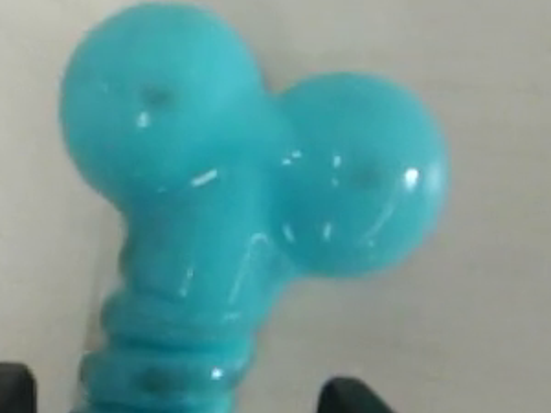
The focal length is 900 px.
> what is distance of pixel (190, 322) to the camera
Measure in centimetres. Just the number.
12.7
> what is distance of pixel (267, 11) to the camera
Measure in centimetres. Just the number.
16.1
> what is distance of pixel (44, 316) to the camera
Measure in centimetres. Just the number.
15.8
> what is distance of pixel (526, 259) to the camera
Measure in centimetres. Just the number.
17.0
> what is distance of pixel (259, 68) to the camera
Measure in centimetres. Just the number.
16.1
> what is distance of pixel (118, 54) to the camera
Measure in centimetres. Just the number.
12.6
